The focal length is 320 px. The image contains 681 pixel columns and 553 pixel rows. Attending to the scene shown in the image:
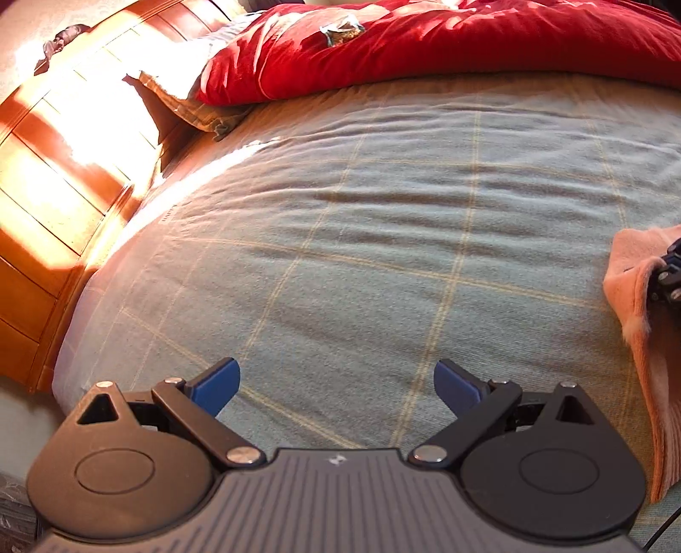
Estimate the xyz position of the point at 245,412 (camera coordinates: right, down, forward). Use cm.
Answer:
(-8.1, 11.0, 25.9)

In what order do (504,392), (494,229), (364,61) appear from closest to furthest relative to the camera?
(504,392), (494,229), (364,61)

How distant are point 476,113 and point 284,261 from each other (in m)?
0.321

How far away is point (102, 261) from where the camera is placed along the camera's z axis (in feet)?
2.133

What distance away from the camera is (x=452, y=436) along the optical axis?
0.218ft

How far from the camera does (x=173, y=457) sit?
0.057 meters

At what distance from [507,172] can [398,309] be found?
19.0 centimetres

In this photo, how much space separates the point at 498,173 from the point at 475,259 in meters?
0.114

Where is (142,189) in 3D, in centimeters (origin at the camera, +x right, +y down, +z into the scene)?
(-54.1, -27.4, 73.7)

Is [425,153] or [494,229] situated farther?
[425,153]

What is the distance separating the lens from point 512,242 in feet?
0.796

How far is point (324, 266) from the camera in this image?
12.25 inches

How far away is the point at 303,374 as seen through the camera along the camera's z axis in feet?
0.846

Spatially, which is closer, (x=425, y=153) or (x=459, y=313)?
(x=459, y=313)

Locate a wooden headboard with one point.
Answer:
[63,170]

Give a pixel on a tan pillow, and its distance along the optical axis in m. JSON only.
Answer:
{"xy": [190, 101], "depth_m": 0.692}

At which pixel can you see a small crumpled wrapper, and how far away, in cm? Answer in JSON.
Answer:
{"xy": [340, 31], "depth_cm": 49.6}

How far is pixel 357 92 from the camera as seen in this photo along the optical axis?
52.4 cm

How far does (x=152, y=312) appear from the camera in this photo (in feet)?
1.313

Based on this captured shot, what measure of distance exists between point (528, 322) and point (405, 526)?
0.689 feet

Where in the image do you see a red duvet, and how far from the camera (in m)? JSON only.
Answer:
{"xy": [447, 47], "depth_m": 0.389}
